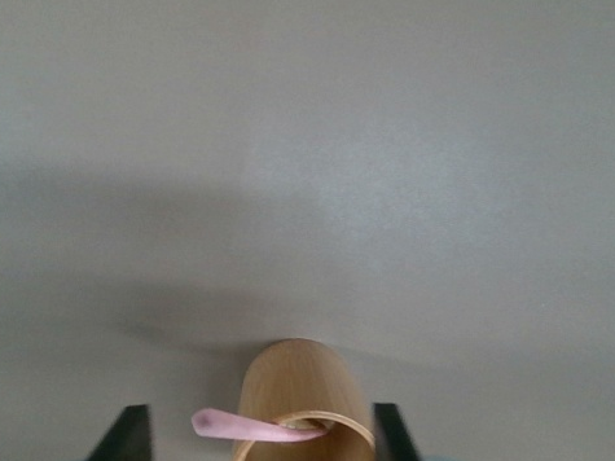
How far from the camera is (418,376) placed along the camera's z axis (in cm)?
36.5

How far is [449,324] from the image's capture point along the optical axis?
1.192 feet

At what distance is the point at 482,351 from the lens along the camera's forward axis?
36.6 cm

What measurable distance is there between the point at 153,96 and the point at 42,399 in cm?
22.9

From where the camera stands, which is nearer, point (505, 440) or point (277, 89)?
point (277, 89)

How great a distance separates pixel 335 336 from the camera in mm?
359

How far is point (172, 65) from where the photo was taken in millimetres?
337

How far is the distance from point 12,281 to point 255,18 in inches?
9.74

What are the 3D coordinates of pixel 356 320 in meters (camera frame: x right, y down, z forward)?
(0.035, 0.065, 0.359)

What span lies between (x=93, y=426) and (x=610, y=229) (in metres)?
0.399

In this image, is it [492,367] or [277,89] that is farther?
[492,367]

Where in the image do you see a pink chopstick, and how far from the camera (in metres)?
[246, 425], 0.218 metres

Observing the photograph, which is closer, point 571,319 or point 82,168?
point 82,168

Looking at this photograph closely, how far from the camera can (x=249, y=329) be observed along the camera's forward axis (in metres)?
0.355

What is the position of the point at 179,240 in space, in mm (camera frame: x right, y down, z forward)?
(-89, 7, 347)

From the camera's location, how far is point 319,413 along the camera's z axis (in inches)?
9.38

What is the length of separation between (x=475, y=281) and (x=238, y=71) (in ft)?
0.729

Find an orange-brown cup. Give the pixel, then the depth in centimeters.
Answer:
(291,374), 29.1 centimeters

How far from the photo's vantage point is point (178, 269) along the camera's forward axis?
348 millimetres
